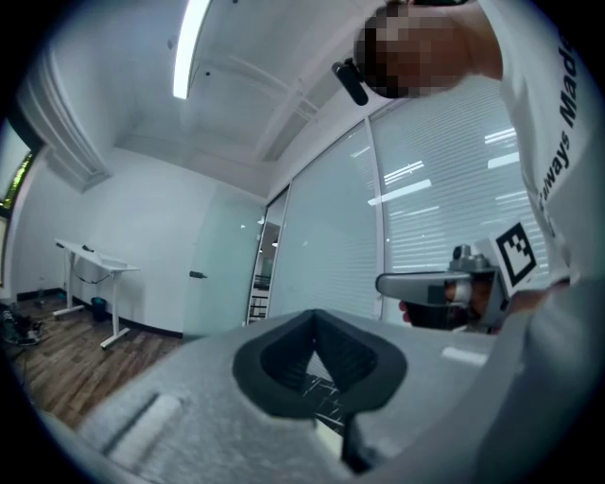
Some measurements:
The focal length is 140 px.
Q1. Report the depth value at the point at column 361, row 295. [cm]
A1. 60.9

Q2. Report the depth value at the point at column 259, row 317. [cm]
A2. 232.6

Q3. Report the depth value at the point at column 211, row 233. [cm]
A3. 181.3

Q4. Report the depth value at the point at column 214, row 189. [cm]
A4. 197.6

